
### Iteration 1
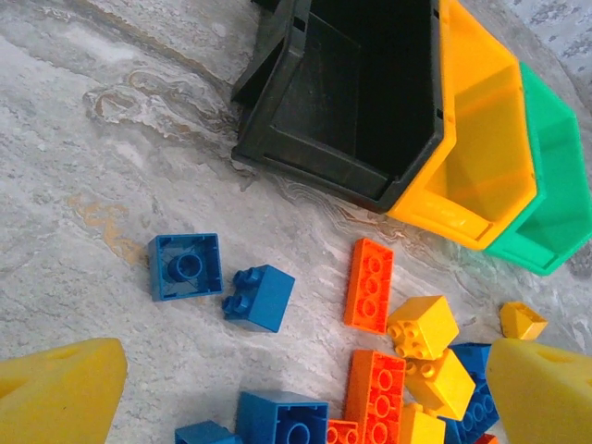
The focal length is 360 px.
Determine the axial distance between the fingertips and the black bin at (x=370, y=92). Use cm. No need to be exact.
25 cm.
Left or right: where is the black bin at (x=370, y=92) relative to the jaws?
Right.

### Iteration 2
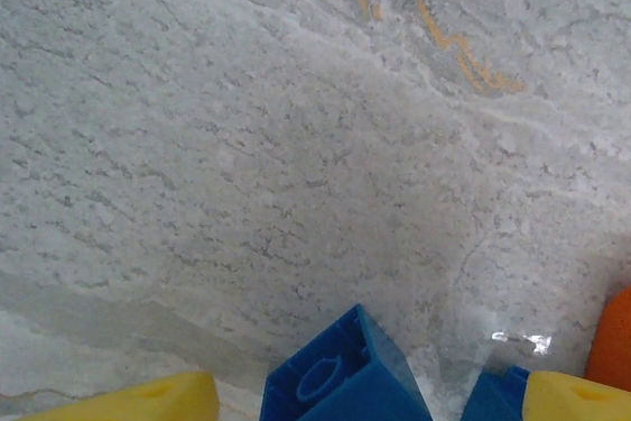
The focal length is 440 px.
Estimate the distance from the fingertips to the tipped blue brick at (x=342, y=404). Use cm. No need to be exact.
1 cm.
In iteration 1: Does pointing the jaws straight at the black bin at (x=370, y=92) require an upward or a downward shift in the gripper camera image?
Up.

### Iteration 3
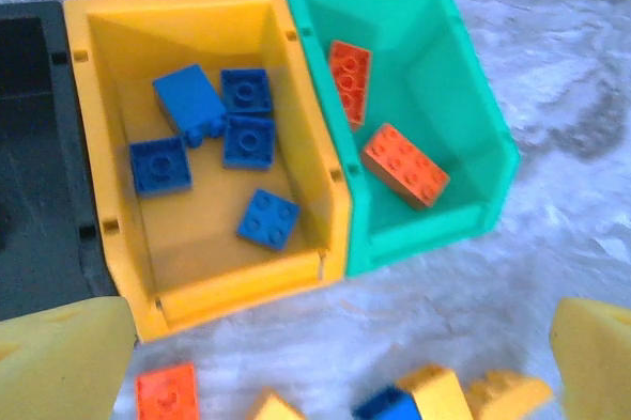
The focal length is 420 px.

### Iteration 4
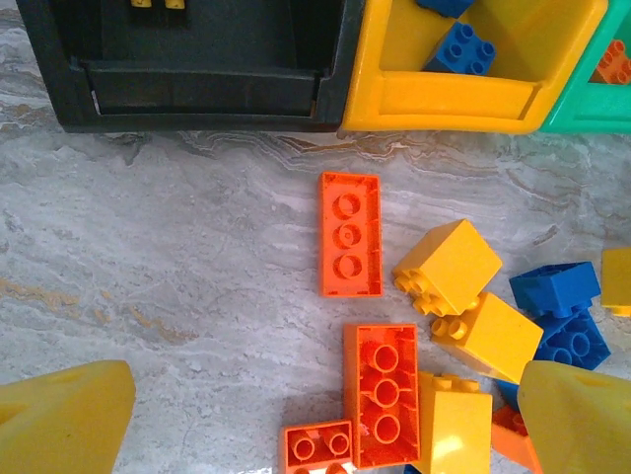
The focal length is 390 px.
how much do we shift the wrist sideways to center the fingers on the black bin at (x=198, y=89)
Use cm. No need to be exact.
Left by 5 cm.
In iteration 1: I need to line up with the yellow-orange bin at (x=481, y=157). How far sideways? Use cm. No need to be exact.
Right by 16 cm.
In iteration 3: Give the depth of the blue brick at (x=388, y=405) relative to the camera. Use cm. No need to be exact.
25 cm.
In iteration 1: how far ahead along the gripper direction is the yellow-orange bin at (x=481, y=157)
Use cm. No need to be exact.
26 cm.
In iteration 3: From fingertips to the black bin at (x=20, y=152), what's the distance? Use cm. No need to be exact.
26 cm.
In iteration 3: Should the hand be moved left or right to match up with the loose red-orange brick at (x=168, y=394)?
Left.
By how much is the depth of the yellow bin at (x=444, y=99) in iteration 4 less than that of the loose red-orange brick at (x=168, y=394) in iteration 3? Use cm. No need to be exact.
4 cm.
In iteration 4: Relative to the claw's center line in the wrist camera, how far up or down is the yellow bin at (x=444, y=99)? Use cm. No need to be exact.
Up by 5 cm.
